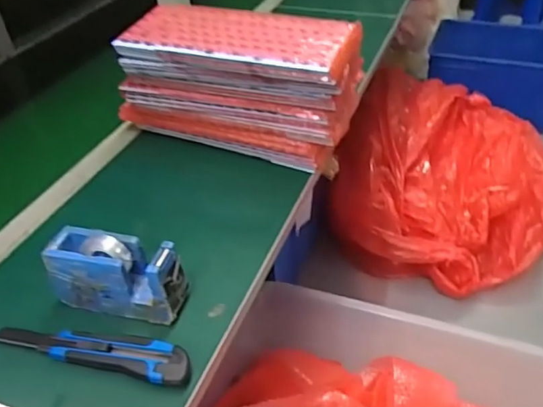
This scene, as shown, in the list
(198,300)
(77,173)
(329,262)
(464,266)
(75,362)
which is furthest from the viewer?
(329,262)

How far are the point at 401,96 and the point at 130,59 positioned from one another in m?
1.164

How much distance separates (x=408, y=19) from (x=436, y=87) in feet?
2.268

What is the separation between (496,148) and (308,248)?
2.328 feet

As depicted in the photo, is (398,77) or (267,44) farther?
(398,77)

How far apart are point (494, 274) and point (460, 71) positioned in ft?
3.249

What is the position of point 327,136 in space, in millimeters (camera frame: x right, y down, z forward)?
(78, -92, 730)

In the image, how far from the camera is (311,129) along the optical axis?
729 millimetres

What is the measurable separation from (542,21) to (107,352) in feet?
8.835

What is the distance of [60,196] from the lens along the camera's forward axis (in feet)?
2.435

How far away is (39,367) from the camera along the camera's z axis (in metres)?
0.521

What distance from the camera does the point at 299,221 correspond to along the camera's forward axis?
1483mm

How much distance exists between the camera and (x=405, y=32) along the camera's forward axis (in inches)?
91.04

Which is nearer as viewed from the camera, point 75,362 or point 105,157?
point 75,362

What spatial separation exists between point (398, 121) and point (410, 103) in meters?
0.122

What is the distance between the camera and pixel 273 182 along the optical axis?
30.10 inches

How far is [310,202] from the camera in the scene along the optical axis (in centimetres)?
148.6

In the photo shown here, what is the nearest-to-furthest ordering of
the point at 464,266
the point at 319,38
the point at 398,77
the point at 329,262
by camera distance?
1. the point at 319,38
2. the point at 464,266
3. the point at 329,262
4. the point at 398,77

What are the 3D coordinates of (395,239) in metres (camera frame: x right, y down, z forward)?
(0.329, 0.097, 1.402)

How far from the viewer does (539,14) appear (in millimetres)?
2486

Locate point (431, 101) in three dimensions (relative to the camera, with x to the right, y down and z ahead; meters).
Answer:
(0.493, -0.314, 1.634)

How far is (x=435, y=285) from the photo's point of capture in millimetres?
1461

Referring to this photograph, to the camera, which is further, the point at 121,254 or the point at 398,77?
the point at 398,77
